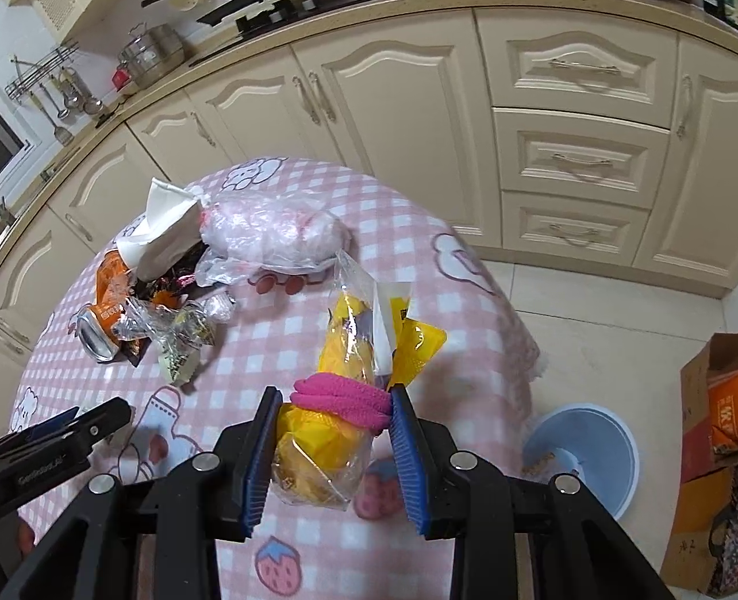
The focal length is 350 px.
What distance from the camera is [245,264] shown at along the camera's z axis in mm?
214

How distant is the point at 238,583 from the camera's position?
131 millimetres

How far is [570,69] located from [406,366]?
2.251 ft

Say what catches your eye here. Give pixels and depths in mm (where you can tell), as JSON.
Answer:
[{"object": "light blue bin", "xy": [586, 452], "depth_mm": 626}, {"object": "cardboard box", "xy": [701, 412]}]

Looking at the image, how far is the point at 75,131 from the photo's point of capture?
1.140m

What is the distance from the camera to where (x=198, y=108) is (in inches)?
33.89

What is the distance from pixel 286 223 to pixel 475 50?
591mm

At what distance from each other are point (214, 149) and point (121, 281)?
0.937 meters

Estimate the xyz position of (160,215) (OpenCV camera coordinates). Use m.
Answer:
(-0.184, -0.077, 0.272)

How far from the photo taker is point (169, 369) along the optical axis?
20.7cm

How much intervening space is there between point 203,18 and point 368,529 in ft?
3.886

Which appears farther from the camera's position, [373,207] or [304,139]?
[304,139]

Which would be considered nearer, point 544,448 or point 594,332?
point 544,448

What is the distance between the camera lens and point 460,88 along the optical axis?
0.620 meters

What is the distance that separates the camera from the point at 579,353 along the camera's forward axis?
2.706ft

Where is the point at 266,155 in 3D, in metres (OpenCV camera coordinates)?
(-0.298, -0.434, 0.966)

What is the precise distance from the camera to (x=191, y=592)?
3.8cm
